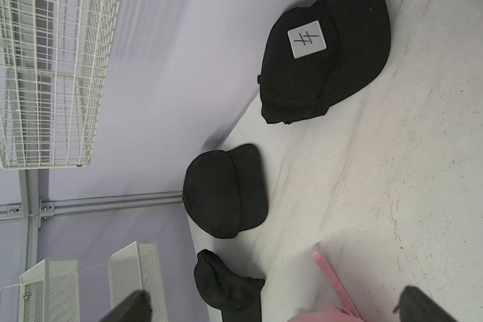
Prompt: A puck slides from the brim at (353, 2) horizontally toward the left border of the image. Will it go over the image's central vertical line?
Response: yes

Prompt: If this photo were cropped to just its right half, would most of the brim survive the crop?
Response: yes

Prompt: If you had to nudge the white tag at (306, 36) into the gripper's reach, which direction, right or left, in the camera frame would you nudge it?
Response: left

